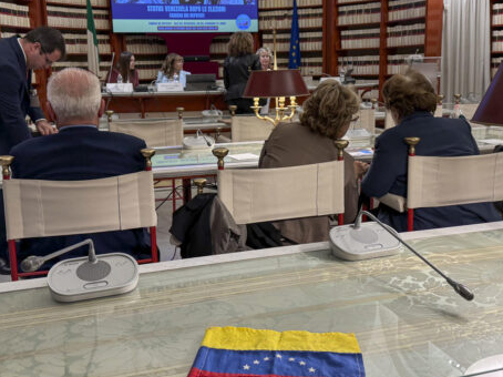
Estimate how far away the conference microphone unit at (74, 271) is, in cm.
123.9
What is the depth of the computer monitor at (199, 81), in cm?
699.2
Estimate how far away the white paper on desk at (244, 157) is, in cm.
321.8
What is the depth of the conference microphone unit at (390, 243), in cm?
145.4
